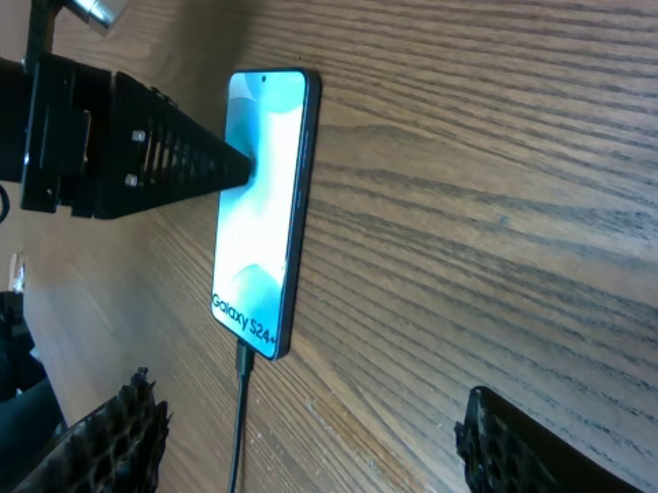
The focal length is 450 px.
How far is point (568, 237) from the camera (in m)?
0.14
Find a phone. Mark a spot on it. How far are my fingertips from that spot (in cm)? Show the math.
Where the fingertips would meet: at (320, 407), depth ≈ 9.5 cm
Phone: at (274, 95), depth ≈ 23.2 cm
Ahead = object depth - fingertip depth = 23.2 - 9.5 = 13.7 cm
Right of the fingertips ≈ -2.4 cm
Down from the fingertips ≈ -11.3 cm
Distance = √(ahead² + right² + down²) = √(13.7² + (-2.4)² + (-11.3)²) = 17.9 cm
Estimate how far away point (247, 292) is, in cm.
26.5
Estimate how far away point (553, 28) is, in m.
0.14
